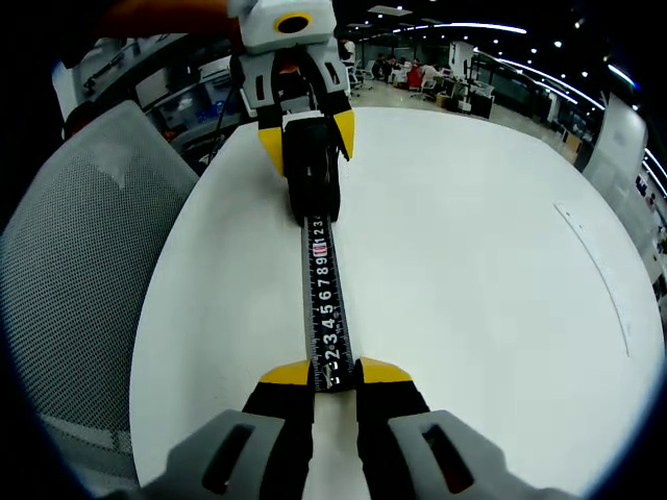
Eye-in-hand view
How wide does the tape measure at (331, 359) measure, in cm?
2.3 cm
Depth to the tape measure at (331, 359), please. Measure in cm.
11.2 cm
